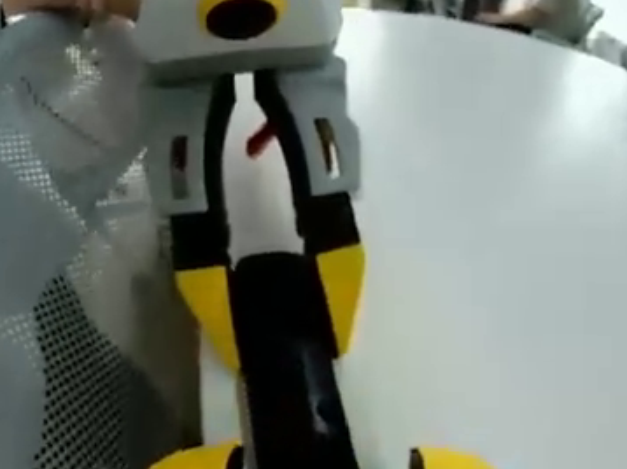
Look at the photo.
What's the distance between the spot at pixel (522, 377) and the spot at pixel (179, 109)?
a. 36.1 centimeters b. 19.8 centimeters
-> b.
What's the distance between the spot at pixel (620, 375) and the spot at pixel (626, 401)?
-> 1.7 centimeters
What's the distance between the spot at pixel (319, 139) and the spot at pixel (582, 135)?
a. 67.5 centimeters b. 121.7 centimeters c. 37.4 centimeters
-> c.
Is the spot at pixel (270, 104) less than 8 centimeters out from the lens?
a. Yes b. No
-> b.
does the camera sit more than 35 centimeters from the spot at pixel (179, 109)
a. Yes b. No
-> b.
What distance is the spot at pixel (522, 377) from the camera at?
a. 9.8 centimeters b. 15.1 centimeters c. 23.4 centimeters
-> b.
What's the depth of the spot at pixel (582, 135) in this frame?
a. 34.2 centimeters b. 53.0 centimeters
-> a.
